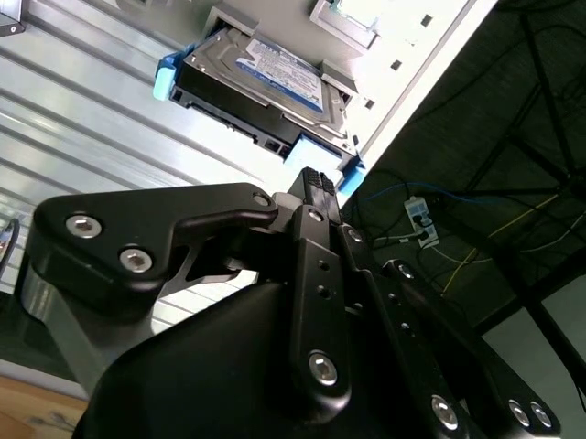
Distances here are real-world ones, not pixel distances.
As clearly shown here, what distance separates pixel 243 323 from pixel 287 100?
15.5 centimetres

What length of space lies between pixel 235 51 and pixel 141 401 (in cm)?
21.1

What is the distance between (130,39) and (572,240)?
5.363 feet

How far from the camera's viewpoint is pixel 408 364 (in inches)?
2.91

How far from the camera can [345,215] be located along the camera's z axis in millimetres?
1381

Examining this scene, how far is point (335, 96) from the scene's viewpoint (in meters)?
0.264

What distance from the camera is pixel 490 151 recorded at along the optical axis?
119.9 centimetres

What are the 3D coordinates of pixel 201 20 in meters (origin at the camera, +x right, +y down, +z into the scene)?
(-0.074, -0.162, 0.294)

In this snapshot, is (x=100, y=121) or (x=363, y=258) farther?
(x=100, y=121)

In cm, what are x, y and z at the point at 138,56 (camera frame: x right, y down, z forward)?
(-13.5, -14.3, 31.7)

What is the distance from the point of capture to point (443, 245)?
1.410m

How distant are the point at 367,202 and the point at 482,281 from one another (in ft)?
2.024

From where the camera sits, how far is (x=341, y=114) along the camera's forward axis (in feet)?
0.782

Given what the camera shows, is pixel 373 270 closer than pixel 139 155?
Yes

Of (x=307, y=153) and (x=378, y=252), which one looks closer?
(x=307, y=153)

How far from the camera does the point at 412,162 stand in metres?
1.242

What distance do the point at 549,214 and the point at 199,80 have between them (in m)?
1.502

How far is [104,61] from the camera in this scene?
32.0 cm

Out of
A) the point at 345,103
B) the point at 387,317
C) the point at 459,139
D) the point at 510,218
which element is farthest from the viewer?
the point at 510,218

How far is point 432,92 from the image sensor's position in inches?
43.61

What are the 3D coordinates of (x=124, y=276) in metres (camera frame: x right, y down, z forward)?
(-0.031, 0.011, 0.067)

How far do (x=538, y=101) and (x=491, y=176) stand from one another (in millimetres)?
265

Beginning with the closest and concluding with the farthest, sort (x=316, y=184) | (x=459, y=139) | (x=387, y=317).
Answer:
(x=387, y=317)
(x=316, y=184)
(x=459, y=139)
